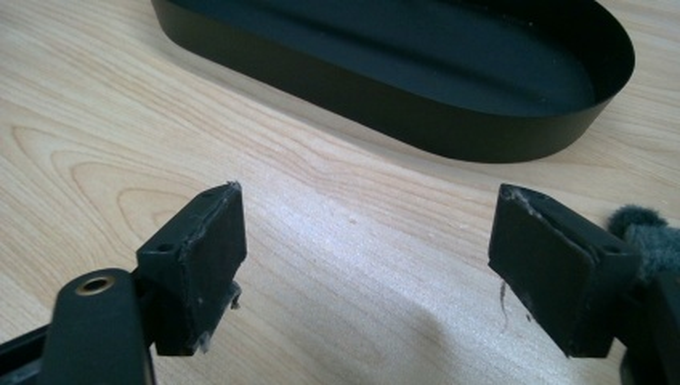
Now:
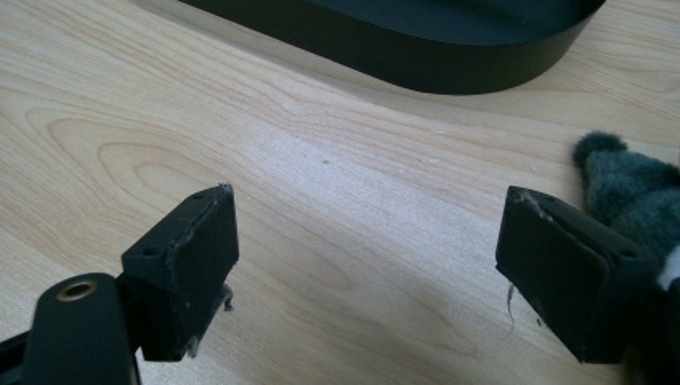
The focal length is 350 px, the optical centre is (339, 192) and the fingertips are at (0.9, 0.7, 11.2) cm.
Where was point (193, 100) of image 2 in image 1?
[220, 152]
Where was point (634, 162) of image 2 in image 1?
[678, 238]
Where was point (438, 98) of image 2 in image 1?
[465, 165]
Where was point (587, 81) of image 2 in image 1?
[611, 157]
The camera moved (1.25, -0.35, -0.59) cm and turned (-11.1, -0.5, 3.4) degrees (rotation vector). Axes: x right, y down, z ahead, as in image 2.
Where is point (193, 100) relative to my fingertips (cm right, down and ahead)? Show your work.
Match in image 1: (220, 152)
Lens distortion: small
With the camera's turn undone = (220, 152) rotated by (11.1, 0.5, -3.4) degrees = (214, 89)
Disparity in x = 214 - 193 = 21 px
Pixels from centre = 214 - 339 = -125 px
Depth = (focal length · move right - pixels from centre · move ahead) / disparity = (350 · 1.25 - (-125) · (-0.59)) / 21 = (437.5 - 73.75) / 21 = 363.75 / 21 = 17.3 cm
Right of the camera = (x - centre x) · depth / focal length = (193 - 339) · 17.3 / 350 = -7.2 cm
Down from the camera = (y - centre y) · depth / focal length = (100 - 192) · 17.3 / 350 = -4.5 cm
From the fingertips = (right, down, depth) - fingertips = (-7.2, -4.5, 17.3) - (0.9, 0.7, 11.2) = (-8.1, -5.2, 6.1) cm
Between the fingers? no
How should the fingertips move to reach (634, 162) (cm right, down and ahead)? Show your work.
Match in image 1: (678, 238)
Lens distortion: small
With the camera's turn undone = (678, 238) rotated by (11.1, 0.5, -3.4) degrees = (684, 150)
Disparity in x = 684 - 634 = 50 px
Pixels from centre = 684 - 339 = 345 px
Depth = (focal length · move right - pixels from centre · move ahead) / disparity = (350 · 1.25 - 345 · (-0.59)) / 50 = (437.5 - (-203.55)) / 50 = 641.05 / 50 = 12.8 cm
Right of the camera = (x - centre x) · depth / focal length = (634 - 339) · 12.8 / 350 = 10.8 cm
Down from the camera = (y - centre y) · depth / focal length = (162 - 192) · 12.8 / 350 = -1.1 cm
From the fingertips = (right, down, depth) - fingertips = (10.8, -1.1, 12.8) - (0.9, 0.7, 11.2) = (9.9, -1.8, 1.6) cm
Between the fingers? no
